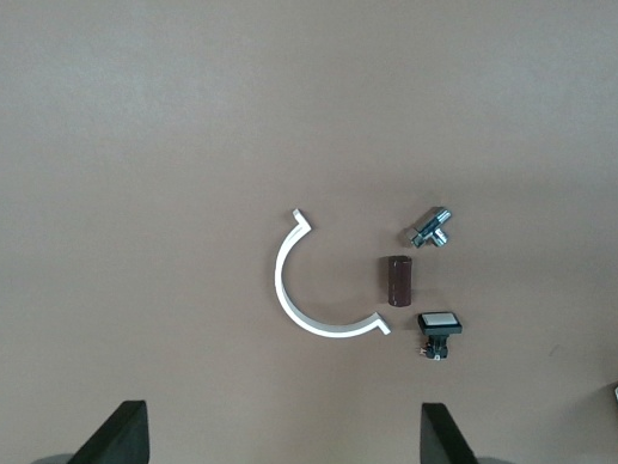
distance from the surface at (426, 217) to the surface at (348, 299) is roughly fifteen centimetres
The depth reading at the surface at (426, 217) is fifty-nine centimetres.
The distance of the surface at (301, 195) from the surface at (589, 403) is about fifty-two centimetres.
